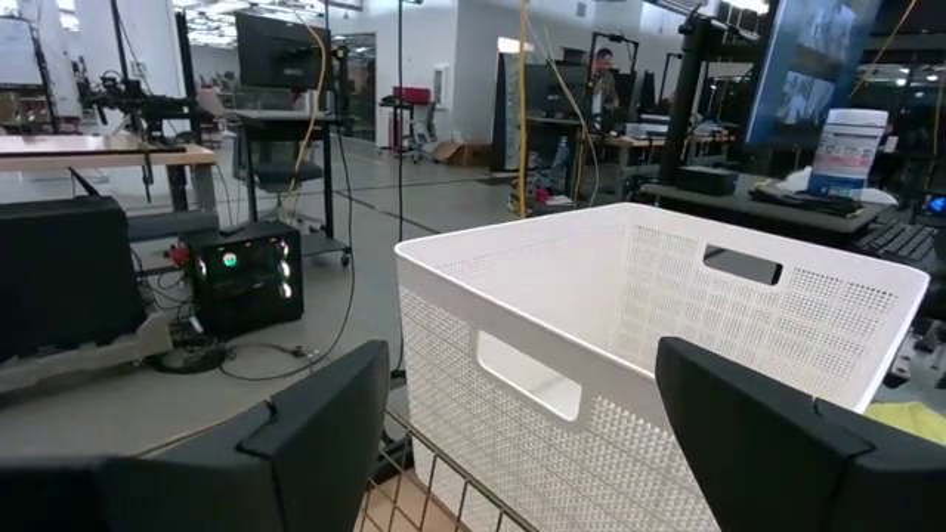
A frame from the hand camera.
the depth at the white bin at (563, 288)? The distance from the camera to the white bin at (563, 288) is 0.545 m.
Determine the left-right offset of the white bin at (563, 288) from the fingertips. To line the gripper up with the white bin at (563, 288), it needs to move 0.087 m to the right.
